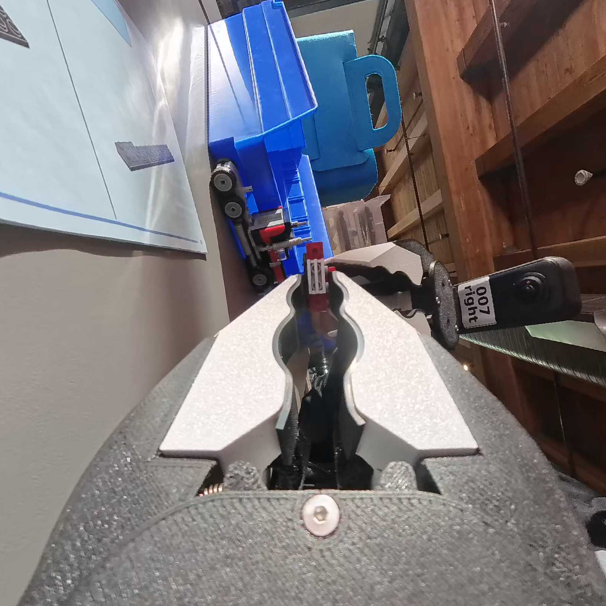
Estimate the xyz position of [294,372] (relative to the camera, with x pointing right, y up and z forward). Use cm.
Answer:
(-0.9, -9.5, 41.4)

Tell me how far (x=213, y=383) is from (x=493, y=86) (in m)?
4.956

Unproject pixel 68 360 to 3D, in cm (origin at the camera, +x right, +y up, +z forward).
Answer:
(-6.2, -1.5, 8.5)

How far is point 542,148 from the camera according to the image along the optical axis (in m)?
2.998

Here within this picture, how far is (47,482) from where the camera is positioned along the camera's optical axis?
7.1cm

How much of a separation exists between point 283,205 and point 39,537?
0.483m

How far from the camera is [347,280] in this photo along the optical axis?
0.403 ft

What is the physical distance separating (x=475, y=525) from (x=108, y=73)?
196 millimetres

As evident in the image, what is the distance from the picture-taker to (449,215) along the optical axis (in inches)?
155.94

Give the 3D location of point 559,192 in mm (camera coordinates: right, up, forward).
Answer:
(2561, 1098, 2902)

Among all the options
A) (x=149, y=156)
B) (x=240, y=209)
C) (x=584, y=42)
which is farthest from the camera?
(x=584, y=42)

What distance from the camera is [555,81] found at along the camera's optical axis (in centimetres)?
273.0

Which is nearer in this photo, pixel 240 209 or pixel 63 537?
pixel 63 537

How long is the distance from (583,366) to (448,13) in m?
4.308

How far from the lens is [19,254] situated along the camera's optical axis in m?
0.078

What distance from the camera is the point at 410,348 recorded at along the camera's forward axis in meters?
0.088

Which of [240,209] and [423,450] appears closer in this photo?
[423,450]

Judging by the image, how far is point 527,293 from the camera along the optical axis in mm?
214

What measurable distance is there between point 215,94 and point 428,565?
1.280 feet

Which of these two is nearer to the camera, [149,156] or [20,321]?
[20,321]

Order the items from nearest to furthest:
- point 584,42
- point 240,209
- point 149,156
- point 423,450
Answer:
point 423,450 < point 149,156 < point 240,209 < point 584,42

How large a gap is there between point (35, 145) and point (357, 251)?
0.455 feet

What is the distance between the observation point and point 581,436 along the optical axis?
10.442 ft
